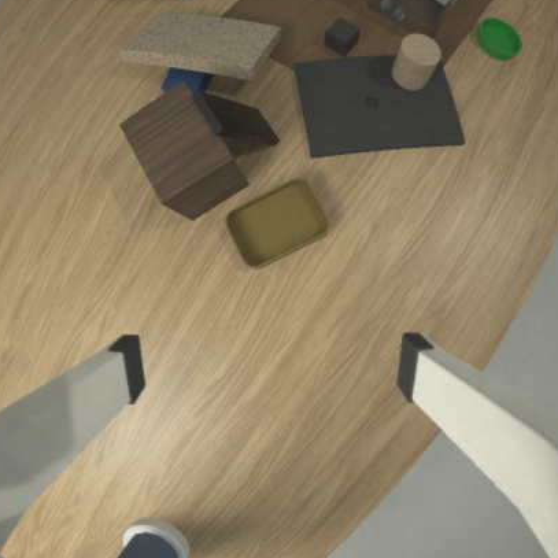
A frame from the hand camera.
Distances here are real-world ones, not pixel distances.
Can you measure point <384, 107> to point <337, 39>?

9.5 centimeters

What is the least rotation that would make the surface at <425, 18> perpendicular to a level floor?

0°

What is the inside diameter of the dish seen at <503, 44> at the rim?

5.7 centimeters

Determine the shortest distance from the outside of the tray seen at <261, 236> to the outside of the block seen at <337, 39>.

16.8 centimeters

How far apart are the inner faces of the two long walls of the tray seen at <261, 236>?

6.2 centimeters

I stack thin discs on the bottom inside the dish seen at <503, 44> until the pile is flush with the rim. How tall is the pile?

1.5 centimeters

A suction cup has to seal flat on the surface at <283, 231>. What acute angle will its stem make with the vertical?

0°

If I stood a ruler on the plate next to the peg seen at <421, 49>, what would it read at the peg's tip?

5.4 centimeters

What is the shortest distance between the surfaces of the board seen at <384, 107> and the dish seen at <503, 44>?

7.2 centimeters

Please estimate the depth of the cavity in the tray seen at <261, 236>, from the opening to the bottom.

1.6 centimeters

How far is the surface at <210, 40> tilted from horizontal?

21°

